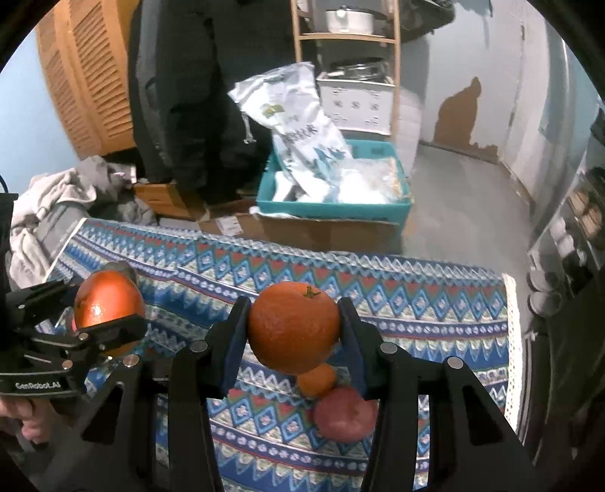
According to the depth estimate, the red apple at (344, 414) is 192 mm from the camera.
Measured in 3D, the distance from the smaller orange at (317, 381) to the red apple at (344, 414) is 56 mm.
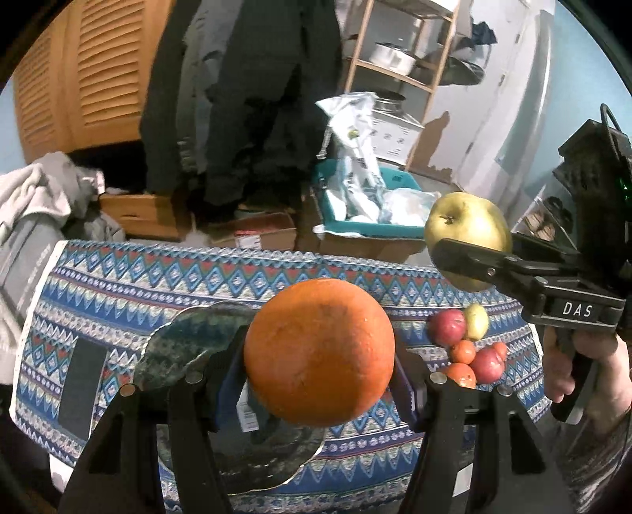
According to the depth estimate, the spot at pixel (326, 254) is 627 mm from the camera.
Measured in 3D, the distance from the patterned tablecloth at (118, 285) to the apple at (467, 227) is 461 mm.
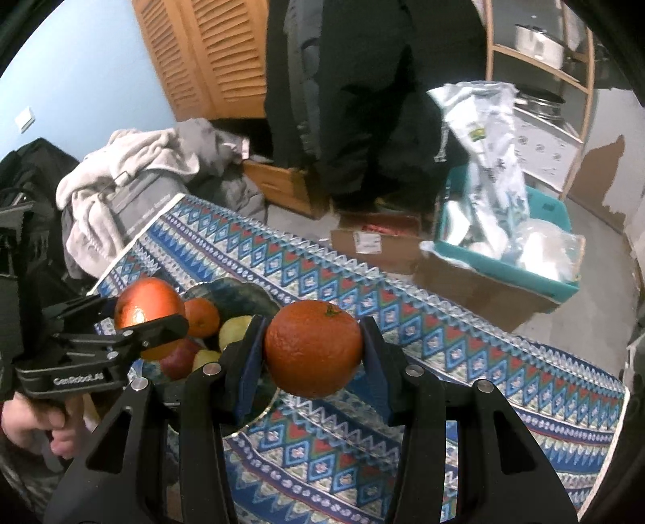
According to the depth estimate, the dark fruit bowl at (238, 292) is 403 mm from the camera.
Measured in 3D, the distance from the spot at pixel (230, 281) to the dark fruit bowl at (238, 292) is 25 mm.
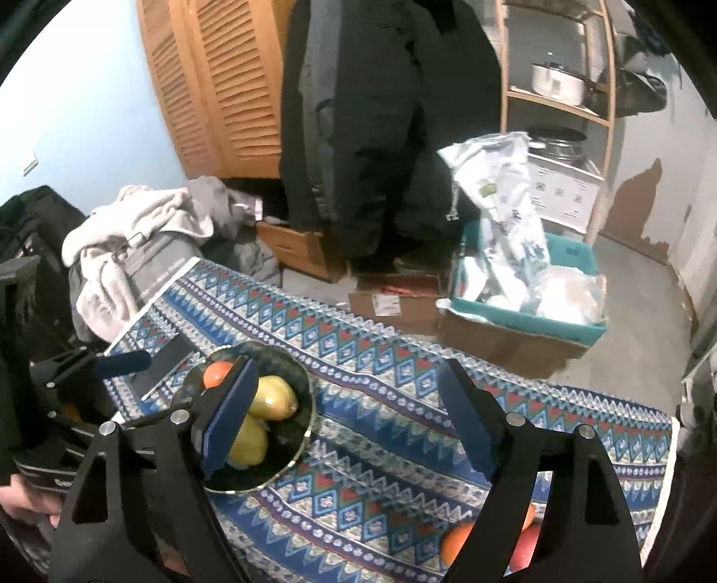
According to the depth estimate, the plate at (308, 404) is 330 mm from the camera.
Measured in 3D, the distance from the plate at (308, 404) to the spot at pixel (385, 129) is 476 mm.
